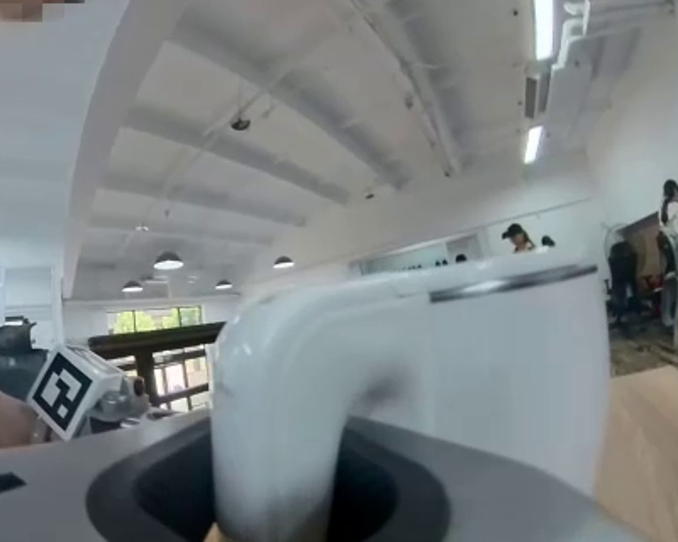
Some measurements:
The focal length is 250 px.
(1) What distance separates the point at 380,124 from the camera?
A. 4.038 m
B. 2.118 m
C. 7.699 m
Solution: A
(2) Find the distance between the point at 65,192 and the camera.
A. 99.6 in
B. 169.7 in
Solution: A
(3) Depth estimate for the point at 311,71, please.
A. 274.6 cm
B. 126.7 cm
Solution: A
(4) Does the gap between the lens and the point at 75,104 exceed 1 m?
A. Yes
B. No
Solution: A
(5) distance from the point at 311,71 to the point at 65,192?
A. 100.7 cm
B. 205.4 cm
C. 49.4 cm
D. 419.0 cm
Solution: D
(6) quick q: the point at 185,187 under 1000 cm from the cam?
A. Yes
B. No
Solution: A
